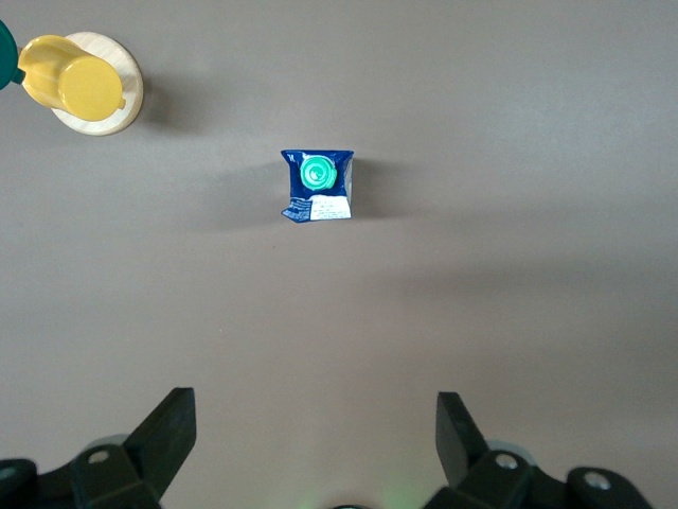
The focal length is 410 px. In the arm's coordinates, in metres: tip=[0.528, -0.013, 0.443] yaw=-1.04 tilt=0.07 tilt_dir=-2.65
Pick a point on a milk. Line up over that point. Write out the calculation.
Milk: pixel (318, 183)
Going straight down, the gripper lands at: (336, 252)
Error right in the picture: about -0.012 m
Error up in the picture: about 0.095 m
Picture right, in the arm's axes = (cos(yaw), sin(yaw)) = (cos(-1.04), sin(-1.04)) = (0.506, -0.862)
Picture up, in the arm's axes = (-sin(yaw), cos(yaw)) = (0.862, 0.506)
Move = error right * picture right + error up * picture up = -0.012 * (0.506, -0.862) + 0.095 * (0.862, 0.506) = (0.076, 0.058) m
New position = tip + move = (0.528, -0.013) + (0.076, 0.058) = (0.604, 0.045) m
Length of the move = sqrt(0.076^2 + 0.058^2) = 0.096 m
Lined up to begin with (within 0.02 m)? 0.096 >= 0.02, so no
